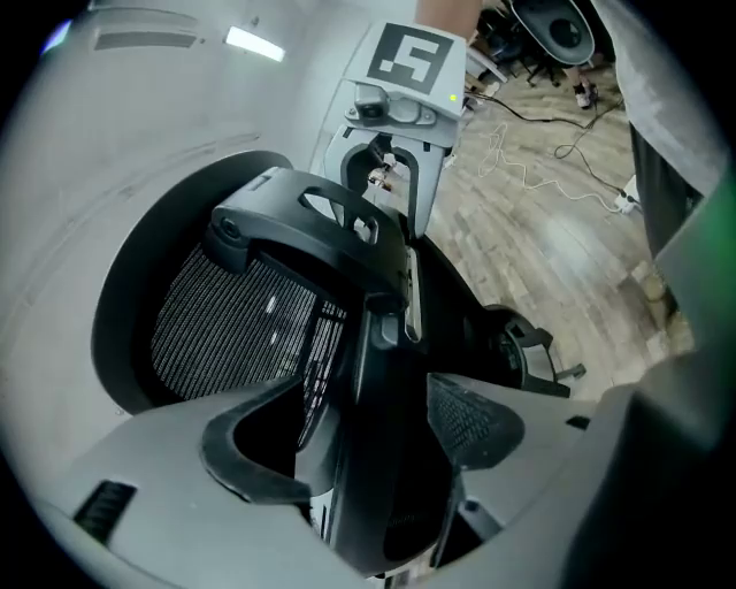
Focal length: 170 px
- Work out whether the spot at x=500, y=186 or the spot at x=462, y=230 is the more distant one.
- When the spot at x=500, y=186 and the spot at x=462, y=230 are compared by camera distance, the farther is the spot at x=462, y=230.
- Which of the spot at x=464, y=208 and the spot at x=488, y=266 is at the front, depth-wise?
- Checking the spot at x=464, y=208 against the spot at x=488, y=266, the one with less depth is the spot at x=488, y=266.
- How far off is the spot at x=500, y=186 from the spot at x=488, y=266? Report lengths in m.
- The actual distance between the spot at x=488, y=266 and the spot at x=500, y=186 is close to 1.01 meters.
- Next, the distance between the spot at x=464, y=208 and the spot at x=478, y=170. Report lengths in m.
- The distance of the spot at x=464, y=208 from the spot at x=478, y=170 is about 0.66 meters.
